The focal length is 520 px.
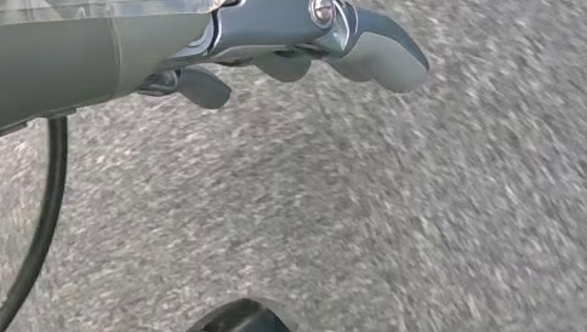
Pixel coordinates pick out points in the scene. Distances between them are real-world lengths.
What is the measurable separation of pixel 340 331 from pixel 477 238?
20.1 centimetres

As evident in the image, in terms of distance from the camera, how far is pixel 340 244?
0.673 metres

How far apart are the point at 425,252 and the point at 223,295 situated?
10.84 inches

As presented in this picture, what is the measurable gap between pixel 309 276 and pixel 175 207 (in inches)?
9.21

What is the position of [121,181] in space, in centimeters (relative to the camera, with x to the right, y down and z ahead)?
(-27.0, 2.4, 81.8)

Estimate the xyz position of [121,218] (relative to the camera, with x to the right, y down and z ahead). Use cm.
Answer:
(-26.5, 8.2, 79.9)

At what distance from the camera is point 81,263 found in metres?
0.804

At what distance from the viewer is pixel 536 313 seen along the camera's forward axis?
0.576 m

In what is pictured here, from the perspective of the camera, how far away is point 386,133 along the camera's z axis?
0.690 metres

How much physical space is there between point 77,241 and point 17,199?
0.151 m

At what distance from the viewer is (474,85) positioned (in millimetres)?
667

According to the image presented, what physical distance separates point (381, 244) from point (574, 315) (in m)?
0.225

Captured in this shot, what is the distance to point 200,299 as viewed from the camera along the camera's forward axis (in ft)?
2.355

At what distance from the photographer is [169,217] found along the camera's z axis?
2.527 ft

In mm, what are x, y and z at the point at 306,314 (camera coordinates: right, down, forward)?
(16, 191, 663)

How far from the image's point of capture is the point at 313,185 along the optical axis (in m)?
0.705

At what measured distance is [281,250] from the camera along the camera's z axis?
2.286 ft

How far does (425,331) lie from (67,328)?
1.755 feet
